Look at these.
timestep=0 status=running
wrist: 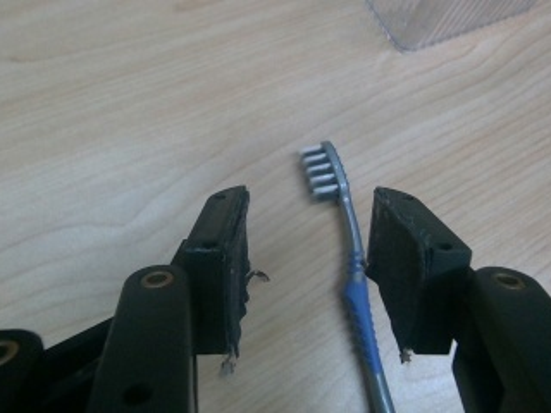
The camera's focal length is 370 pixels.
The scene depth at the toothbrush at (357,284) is 164 millimeters.
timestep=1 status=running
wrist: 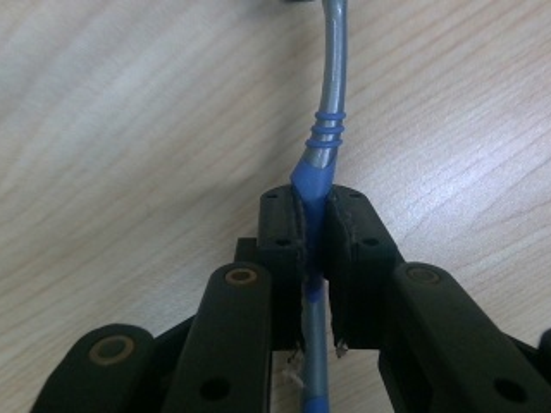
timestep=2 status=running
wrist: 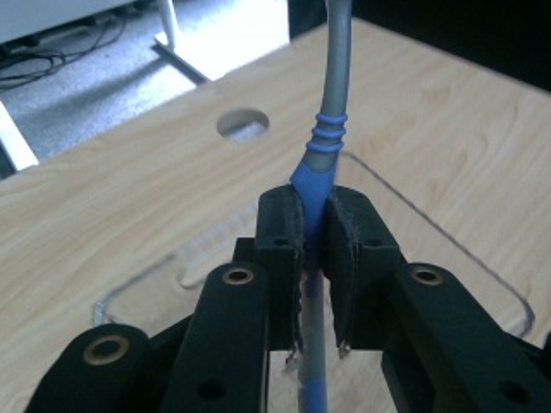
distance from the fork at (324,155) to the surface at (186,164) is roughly 241 millimeters
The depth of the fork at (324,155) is 98 millimeters.
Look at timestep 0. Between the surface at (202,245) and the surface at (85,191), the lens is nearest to the surface at (202,245).
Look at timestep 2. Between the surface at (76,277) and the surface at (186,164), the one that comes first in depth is the surface at (76,277).
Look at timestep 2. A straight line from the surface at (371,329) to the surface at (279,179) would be 231 millimeters long.
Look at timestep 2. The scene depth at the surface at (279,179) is 307 millimeters.
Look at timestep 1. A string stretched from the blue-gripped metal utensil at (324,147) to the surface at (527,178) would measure 76 millimeters.
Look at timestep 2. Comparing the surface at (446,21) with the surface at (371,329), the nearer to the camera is the surface at (371,329).
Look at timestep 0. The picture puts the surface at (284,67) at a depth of 204 millimeters.
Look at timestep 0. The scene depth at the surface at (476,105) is 207 millimeters.
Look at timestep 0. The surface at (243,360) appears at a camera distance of 157 millimeters.
